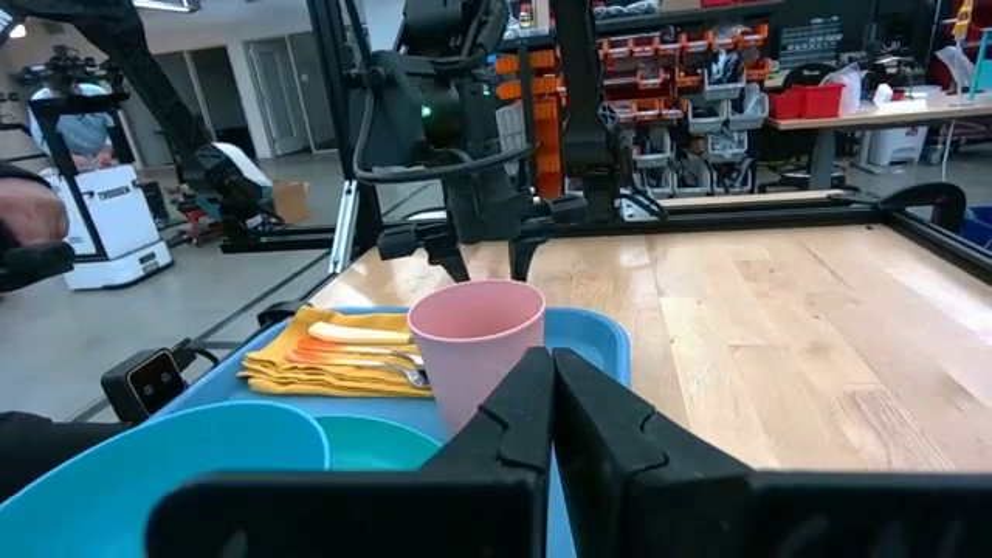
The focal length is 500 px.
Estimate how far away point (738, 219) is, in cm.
68.9
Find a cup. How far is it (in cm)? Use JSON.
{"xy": [476, 323], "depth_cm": 33.3}
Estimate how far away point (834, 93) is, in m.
2.046
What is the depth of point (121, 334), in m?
2.632
